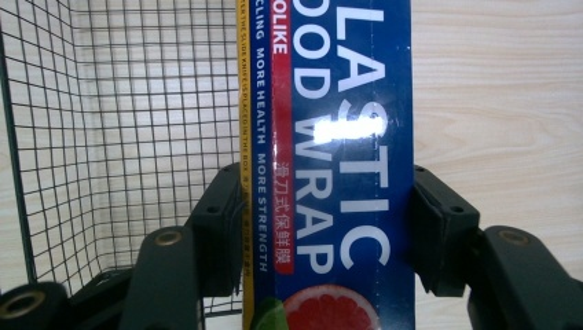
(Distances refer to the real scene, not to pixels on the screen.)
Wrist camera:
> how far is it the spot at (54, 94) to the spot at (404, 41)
10.5 inches.
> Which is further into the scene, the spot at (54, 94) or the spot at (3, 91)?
The spot at (54, 94).
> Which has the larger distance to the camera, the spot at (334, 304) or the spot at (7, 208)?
The spot at (7, 208).
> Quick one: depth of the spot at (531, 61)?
11.1 inches.
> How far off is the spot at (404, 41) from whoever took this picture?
3.3 inches.
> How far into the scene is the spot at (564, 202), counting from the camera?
11.9 inches.
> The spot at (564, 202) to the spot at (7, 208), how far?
20.2 inches.
